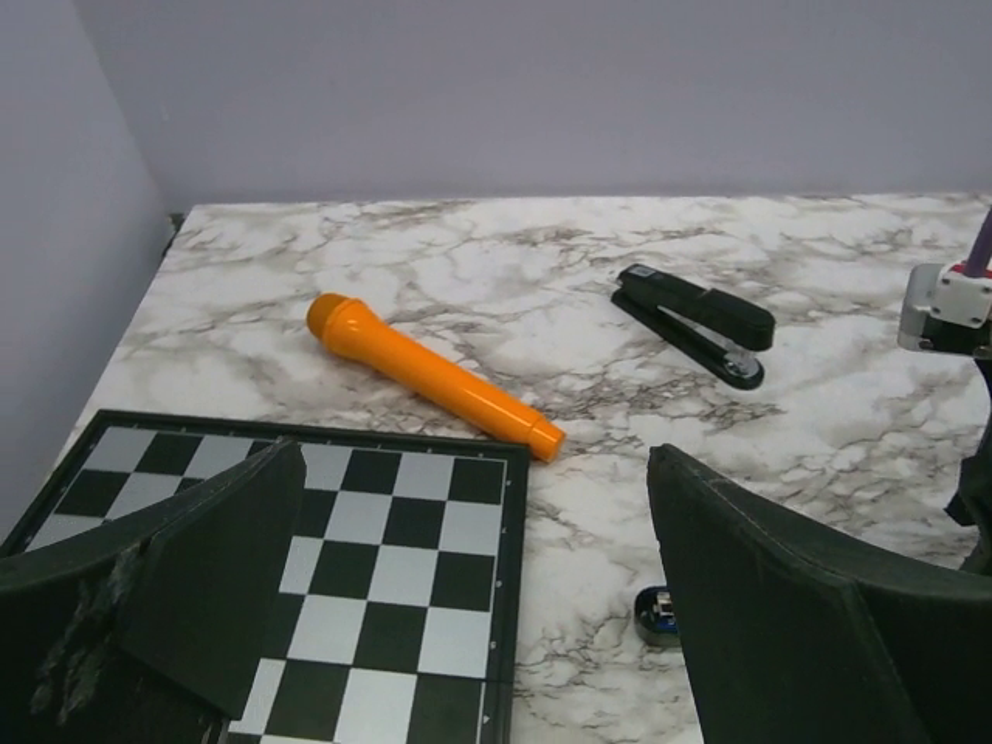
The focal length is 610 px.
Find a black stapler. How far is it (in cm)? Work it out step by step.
Position in the image: (715, 326)
Opposite edges: (680, 349), (710, 288)
Apparent span = √((710 - 680)² + (349 - 288)²) = 68 px
True span ≈ 5.8 cm
Depth = focal length · true span / apparent span = 610 · 5.8 / 68 = 52.0 cm
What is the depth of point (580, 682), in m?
0.338
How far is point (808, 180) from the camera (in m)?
0.707
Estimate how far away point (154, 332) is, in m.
0.531
